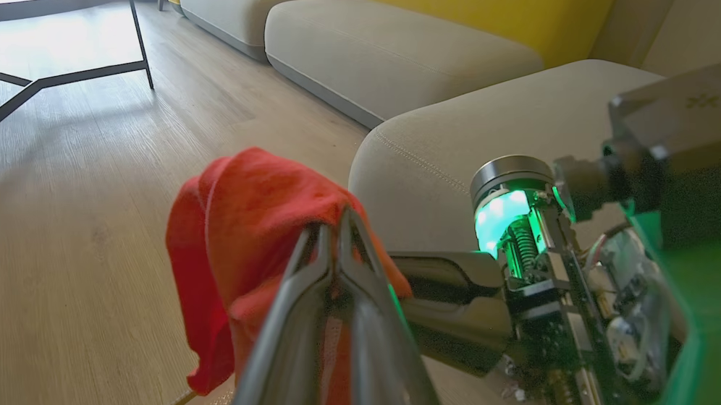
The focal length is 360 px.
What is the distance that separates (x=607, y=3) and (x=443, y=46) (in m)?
0.657

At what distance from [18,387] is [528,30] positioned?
1.717m

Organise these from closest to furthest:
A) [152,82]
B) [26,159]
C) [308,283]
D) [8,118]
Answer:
1. [308,283]
2. [26,159]
3. [8,118]
4. [152,82]

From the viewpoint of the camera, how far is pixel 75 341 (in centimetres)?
66.2

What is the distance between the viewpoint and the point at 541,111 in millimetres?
767

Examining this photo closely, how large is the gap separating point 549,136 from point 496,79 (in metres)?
0.515

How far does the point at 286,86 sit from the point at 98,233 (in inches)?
41.53

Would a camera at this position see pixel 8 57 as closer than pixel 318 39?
No

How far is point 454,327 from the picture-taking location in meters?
0.146

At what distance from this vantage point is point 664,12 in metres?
1.211

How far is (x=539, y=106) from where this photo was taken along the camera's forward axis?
2.610 feet

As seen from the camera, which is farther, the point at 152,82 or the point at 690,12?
the point at 152,82

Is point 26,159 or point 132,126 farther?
point 132,126

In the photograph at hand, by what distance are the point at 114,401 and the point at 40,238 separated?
504 millimetres

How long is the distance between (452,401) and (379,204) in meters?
0.370

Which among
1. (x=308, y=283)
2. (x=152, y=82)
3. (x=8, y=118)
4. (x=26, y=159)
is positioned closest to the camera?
(x=308, y=283)

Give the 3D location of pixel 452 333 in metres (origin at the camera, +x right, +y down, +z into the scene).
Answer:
(0.036, 0.052, 0.146)

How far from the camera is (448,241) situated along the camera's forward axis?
604mm

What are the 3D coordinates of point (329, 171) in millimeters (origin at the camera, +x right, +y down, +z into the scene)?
(-101, -103, 1144)

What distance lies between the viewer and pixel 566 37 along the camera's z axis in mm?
1275

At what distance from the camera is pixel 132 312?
0.719m

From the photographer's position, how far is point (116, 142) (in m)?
1.170

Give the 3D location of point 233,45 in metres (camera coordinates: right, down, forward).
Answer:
(-0.726, -0.894, 1.933)
